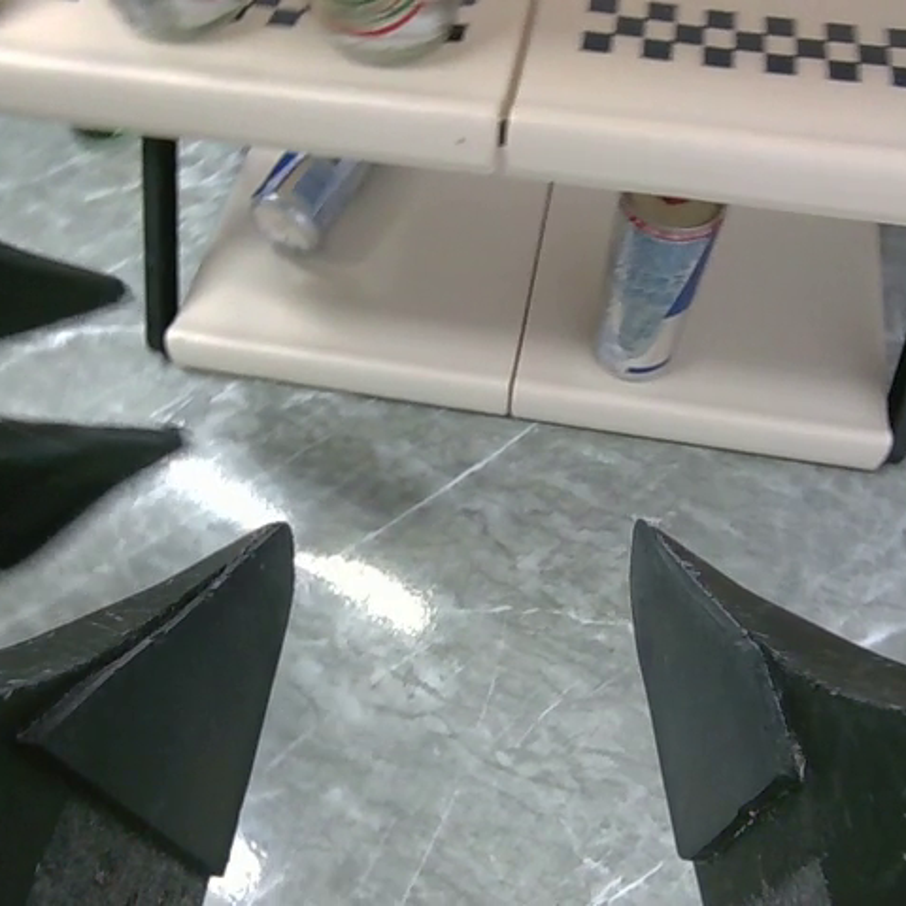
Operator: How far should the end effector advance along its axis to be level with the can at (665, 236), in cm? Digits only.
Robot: 22.3
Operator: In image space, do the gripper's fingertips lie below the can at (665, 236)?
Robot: yes
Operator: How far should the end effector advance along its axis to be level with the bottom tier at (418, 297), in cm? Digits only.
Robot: 31.3
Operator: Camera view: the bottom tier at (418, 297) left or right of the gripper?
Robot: left
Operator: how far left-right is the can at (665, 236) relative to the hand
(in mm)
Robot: right: 89
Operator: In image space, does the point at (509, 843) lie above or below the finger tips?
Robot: below
